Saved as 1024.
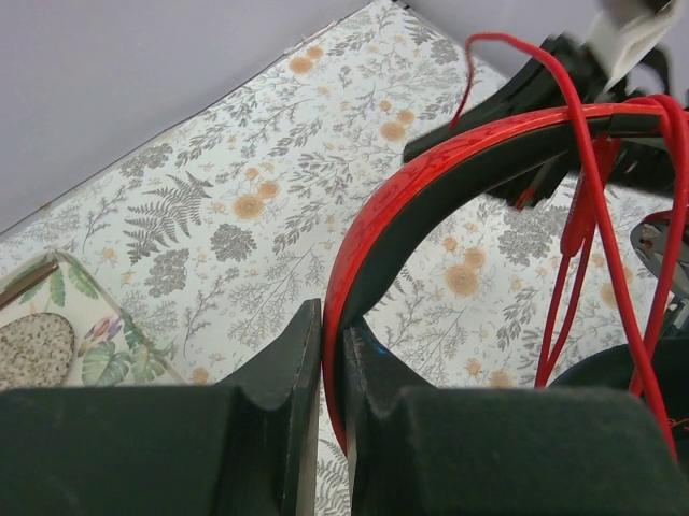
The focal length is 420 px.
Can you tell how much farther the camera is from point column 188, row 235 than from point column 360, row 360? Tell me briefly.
About 48.1cm.
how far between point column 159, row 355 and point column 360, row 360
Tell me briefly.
Around 46.9cm, point to point.
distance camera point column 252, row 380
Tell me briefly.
Roughly 8.2cm from the viewpoint.
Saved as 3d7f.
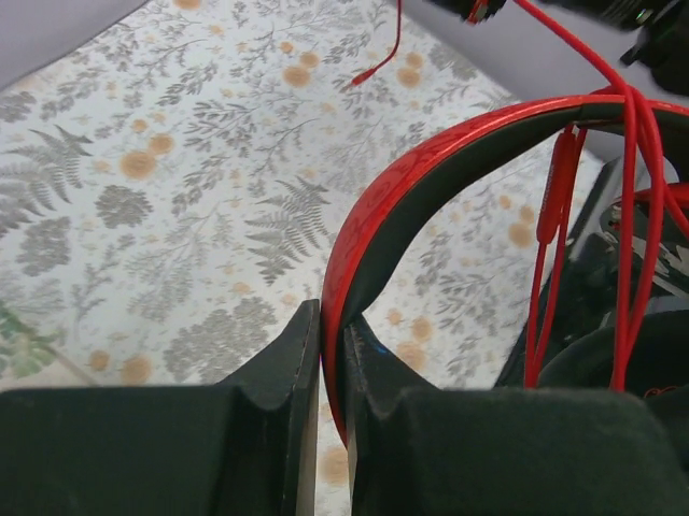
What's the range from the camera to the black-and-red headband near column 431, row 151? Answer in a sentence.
The depth is 11.8cm.
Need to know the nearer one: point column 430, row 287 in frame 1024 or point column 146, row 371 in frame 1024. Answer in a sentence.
I'd say point column 146, row 371 in frame 1024.
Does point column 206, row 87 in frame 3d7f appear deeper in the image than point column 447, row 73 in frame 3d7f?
nope
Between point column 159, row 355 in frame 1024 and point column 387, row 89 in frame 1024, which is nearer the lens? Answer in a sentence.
Point column 159, row 355 in frame 1024 is nearer.
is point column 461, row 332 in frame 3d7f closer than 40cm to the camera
nope
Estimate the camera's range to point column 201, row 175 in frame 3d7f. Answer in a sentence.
I'd estimate 53.5cm.
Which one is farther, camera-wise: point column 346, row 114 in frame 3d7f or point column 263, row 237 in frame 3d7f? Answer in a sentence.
Point column 346, row 114 in frame 3d7f is further.
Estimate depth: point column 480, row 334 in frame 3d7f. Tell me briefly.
54.8cm.
